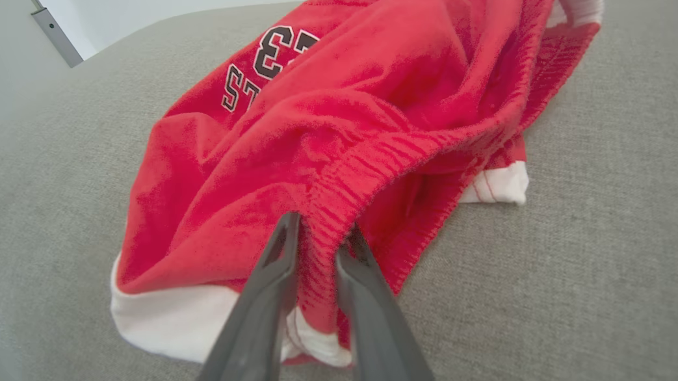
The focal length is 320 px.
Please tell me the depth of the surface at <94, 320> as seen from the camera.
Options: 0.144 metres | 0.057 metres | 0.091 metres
0.144 metres
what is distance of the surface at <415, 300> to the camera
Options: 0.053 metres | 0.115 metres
0.115 metres
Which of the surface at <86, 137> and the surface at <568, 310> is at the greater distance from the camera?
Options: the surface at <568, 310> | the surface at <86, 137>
the surface at <86, 137>
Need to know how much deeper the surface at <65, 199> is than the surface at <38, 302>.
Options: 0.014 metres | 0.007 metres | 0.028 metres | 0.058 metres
0.058 metres
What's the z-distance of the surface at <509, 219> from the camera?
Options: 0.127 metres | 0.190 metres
0.127 metres
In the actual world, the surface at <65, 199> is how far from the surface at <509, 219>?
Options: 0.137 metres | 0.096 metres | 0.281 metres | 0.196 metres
0.281 metres
